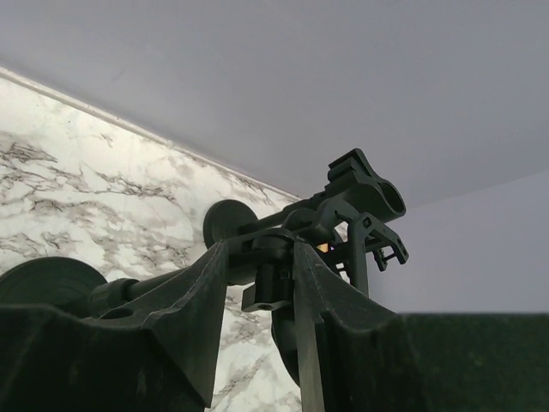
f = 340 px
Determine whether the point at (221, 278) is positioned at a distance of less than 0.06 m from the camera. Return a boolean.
False

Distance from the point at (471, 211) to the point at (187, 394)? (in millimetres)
Around 773 mm.

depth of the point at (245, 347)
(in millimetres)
Around 466 mm.

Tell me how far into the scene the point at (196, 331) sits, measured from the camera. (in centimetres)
Around 8.9 cm.

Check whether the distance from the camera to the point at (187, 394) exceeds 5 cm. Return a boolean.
True

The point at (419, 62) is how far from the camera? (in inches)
Around 14.7 in.

